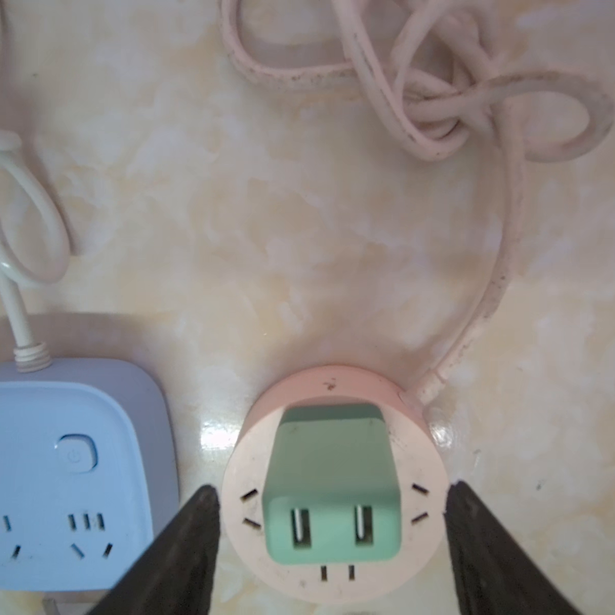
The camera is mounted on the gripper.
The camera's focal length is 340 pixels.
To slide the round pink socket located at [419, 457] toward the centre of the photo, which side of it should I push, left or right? right
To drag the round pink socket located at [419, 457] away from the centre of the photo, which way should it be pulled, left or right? right
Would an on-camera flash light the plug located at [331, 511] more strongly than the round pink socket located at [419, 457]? yes
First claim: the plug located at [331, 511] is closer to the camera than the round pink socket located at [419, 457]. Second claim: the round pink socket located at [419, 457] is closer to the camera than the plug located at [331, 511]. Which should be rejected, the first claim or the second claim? the second claim
